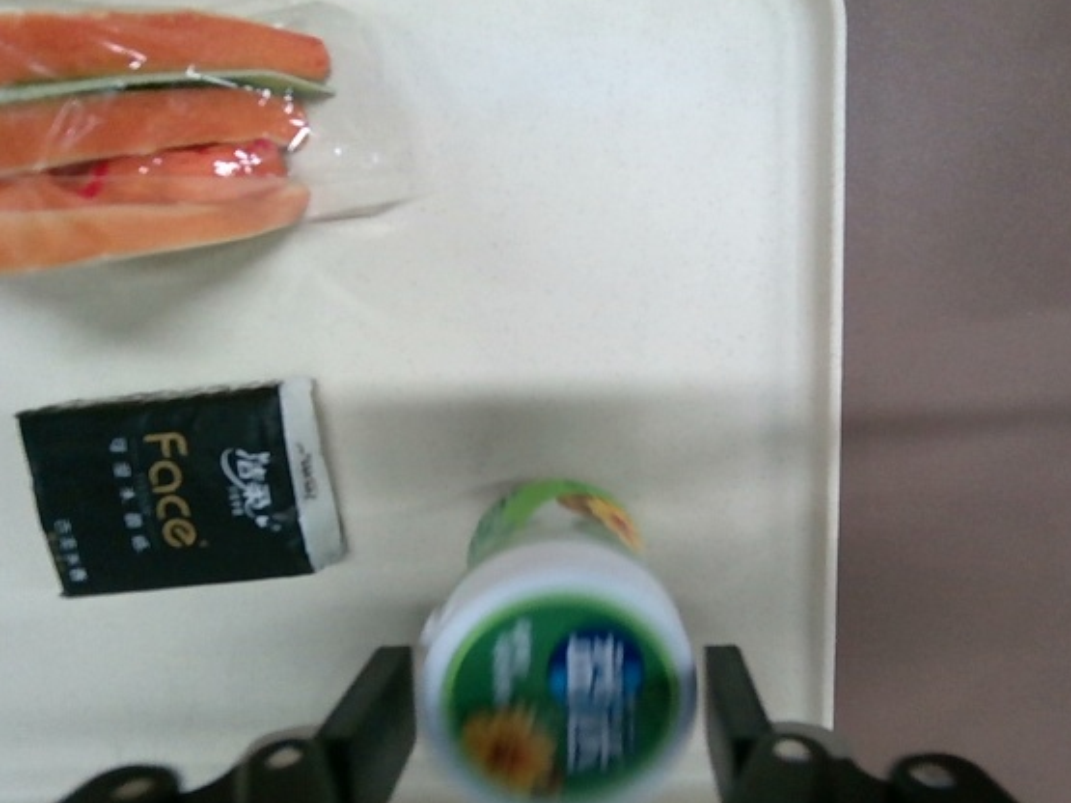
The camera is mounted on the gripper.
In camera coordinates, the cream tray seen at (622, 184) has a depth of 21.1 cm.
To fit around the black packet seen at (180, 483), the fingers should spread 5.2 cm.
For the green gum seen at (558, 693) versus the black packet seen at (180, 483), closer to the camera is the green gum.
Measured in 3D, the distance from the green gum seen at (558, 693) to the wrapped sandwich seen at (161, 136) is 14.6 cm.
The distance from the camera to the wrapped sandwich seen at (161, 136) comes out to 16.2 cm.
